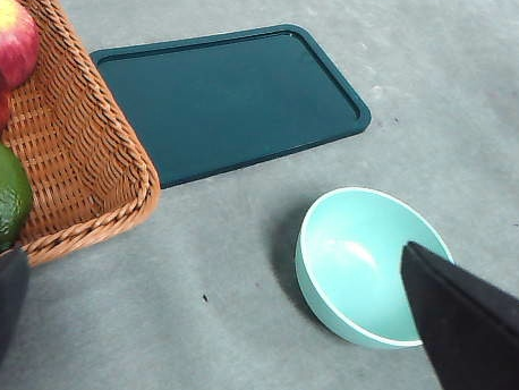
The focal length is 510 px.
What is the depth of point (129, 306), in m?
0.360
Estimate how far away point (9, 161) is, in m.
0.345
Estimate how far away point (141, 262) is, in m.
0.383
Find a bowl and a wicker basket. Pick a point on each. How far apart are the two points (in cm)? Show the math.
Bowl: at (356, 231), depth ≈ 42.9 cm
Wicker basket: at (93, 179), depth ≈ 39.5 cm
Offset in the image plane ≈ 21.6 cm
Depth offset = 42.9 − 39.5 = 3.4 cm
Straight-line distance = √(offset in the image plane² + depth offset²) = √(21.6² + 3.4²) = 21.9 cm
